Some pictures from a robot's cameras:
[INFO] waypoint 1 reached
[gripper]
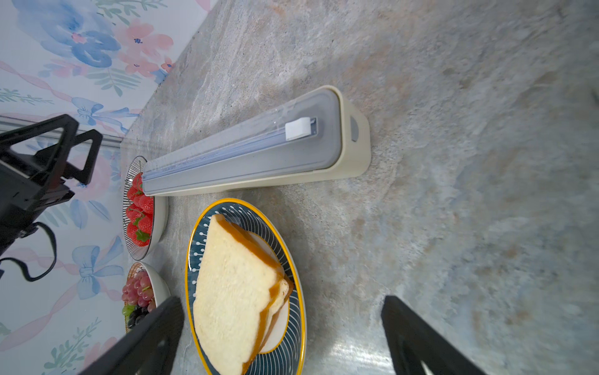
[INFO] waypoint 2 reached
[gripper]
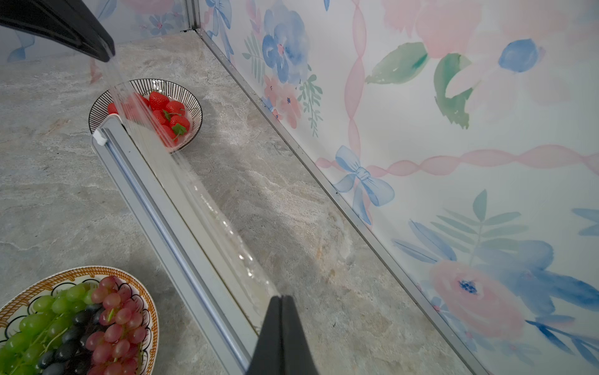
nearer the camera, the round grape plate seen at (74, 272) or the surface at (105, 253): round grape plate seen at (74, 272)
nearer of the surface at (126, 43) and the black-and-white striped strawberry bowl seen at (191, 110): black-and-white striped strawberry bowl seen at (191, 110)
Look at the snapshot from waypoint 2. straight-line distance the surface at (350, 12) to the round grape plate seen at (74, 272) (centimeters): 53.4
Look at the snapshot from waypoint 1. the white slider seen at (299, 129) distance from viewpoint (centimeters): 14.4
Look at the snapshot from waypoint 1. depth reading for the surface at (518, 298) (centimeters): 12.3
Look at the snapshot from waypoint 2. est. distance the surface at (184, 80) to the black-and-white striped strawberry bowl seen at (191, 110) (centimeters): 12.5
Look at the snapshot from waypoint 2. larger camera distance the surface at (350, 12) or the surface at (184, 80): surface at (184, 80)
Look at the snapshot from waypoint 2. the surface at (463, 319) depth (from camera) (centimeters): 40.2
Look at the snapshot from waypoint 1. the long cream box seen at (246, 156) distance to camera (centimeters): 19.1
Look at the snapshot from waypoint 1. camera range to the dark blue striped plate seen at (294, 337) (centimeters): 19.2
